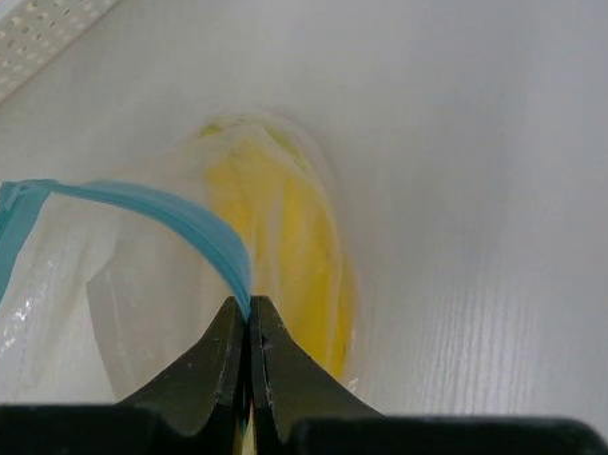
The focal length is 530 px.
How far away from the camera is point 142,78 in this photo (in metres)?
0.32

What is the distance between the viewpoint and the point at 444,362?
0.967 ft

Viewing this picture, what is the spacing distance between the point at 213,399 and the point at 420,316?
0.771 feet

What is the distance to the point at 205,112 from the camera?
316 mm

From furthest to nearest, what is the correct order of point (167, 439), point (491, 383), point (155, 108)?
point (155, 108) > point (491, 383) > point (167, 439)

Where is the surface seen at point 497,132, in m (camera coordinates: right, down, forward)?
(0.109, -0.053, 0.304)

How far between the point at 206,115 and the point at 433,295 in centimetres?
17.0

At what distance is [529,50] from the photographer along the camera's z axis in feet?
1.01

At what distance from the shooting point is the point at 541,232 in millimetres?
298

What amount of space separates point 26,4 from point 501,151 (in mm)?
261

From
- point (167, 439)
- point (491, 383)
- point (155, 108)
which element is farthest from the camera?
point (155, 108)

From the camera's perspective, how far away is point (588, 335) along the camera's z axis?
0.29 metres

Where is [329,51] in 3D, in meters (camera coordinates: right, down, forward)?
(0.015, -0.105, 0.315)

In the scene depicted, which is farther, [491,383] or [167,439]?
[491,383]

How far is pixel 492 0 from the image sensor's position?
312mm

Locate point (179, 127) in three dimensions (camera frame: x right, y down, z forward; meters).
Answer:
(-0.076, -0.061, 0.316)

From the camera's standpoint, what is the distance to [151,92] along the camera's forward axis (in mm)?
319

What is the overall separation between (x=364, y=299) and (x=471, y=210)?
0.08 metres

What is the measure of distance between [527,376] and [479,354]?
0.03 meters

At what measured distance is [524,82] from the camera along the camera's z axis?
306mm

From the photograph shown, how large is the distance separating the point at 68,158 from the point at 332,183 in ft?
0.54

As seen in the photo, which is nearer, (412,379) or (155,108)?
(412,379)

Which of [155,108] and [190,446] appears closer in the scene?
[190,446]
